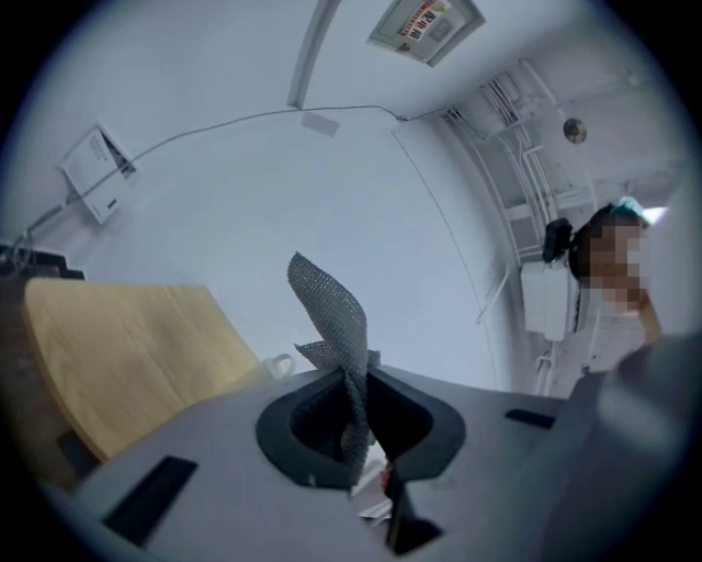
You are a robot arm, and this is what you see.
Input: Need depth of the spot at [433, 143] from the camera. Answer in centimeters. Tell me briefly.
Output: Seen from the camera, the spot at [433, 143] lies at a depth of 108.9 cm.
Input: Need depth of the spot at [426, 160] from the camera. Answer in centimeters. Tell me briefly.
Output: Seen from the camera, the spot at [426, 160] lies at a depth of 102.0 cm.
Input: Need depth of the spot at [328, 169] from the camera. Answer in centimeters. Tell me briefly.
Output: Seen from the camera, the spot at [328, 169] lies at a depth of 73.0 cm.
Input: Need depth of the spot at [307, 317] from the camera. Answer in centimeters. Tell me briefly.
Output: Seen from the camera, the spot at [307, 317] lies at a depth of 68.1 cm.
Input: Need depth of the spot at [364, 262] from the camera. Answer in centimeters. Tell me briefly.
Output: Seen from the camera, the spot at [364, 262] lies at a depth of 79.2 cm.
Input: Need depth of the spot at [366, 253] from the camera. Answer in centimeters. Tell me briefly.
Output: Seen from the camera, the spot at [366, 253] lies at a depth of 79.8 cm.
